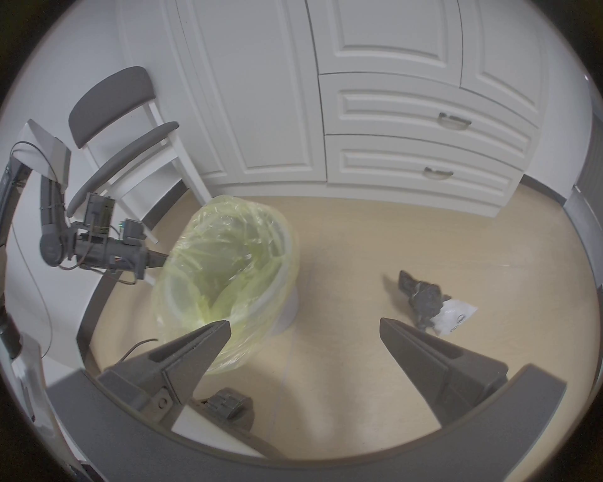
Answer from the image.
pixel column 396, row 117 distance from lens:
34.7 cm
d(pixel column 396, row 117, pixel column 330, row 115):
19.2 cm
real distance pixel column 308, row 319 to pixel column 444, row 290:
39.1 cm
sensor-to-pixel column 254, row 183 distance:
69.2 cm
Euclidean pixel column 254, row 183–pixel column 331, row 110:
44.4 cm
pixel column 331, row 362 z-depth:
30.9 cm
